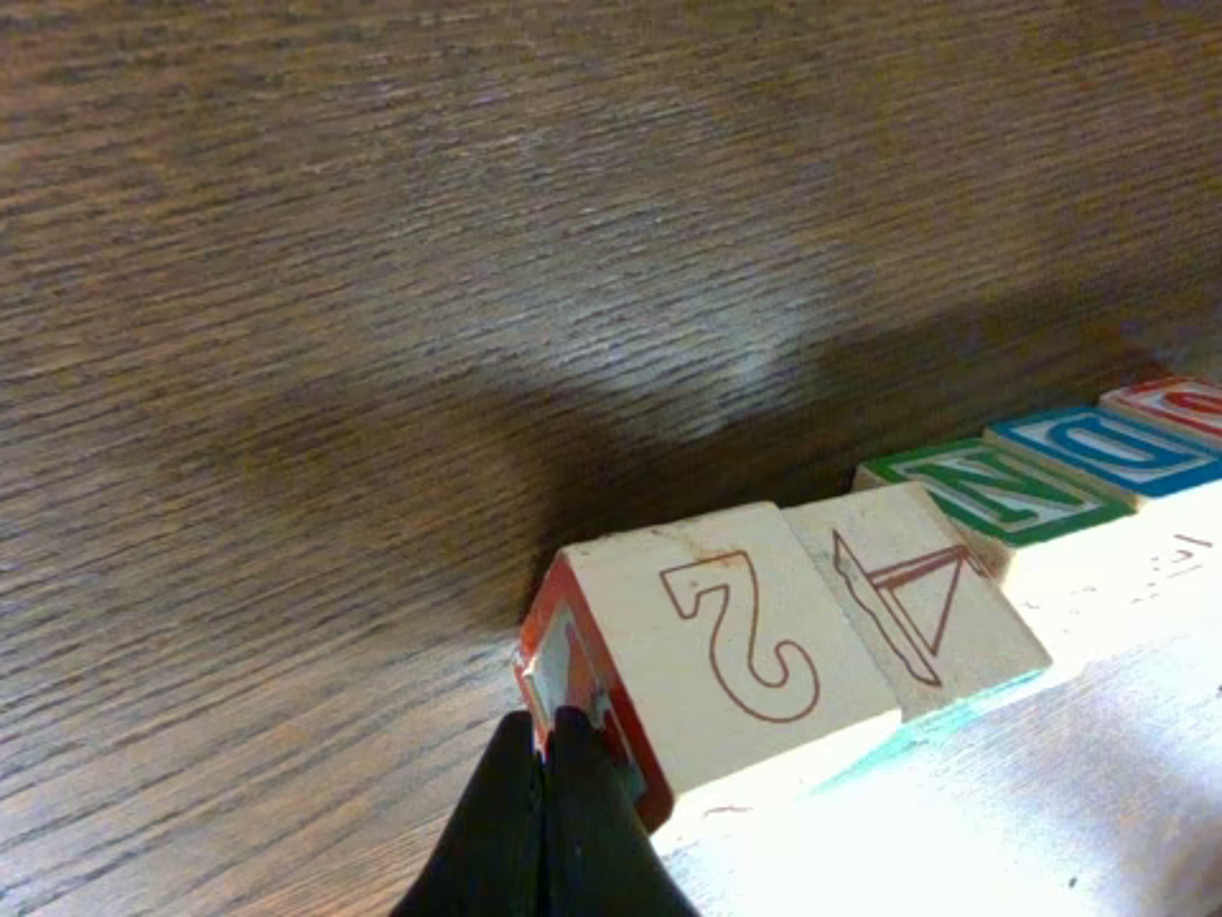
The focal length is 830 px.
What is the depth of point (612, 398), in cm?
10.8
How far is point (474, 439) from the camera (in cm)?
10.1
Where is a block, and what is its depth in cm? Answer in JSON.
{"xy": [688, 635], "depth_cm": 9.2}
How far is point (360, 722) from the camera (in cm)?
11.1
